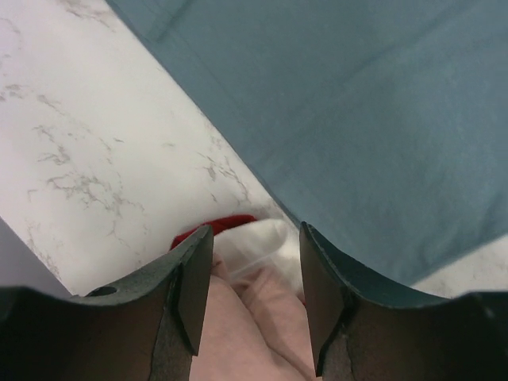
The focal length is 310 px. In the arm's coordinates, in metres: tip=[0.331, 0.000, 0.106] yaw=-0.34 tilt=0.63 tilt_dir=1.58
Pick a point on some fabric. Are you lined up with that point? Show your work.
Fabric: pixel (362, 107)
Spot straight below the gripper: (286, 181)
Gap right in the image ≈ 0.051 m
Gap up in the image ≈ 0.055 m
Image right, in the arm's axes = (cos(yaw), sin(yaw)) = (cos(-0.34), sin(-0.34)) = (0.943, -0.333)
Image up, in the arm's axes = (-sin(yaw), cos(yaw)) = (0.333, 0.943)
Move = gap right × image right + gap up × image up = 0.051 × (0.943, -0.333) + 0.055 × (0.333, 0.943) = (0.066, 0.035) m
New position = tip + move = (0.331, 0.000) + (0.066, 0.035) = (0.397, 0.035) m
Length of the move = √(0.066² + 0.035²) = 0.075 m
Lined up (within 0.02 m)? 0.075 ≥ 0.02, so no
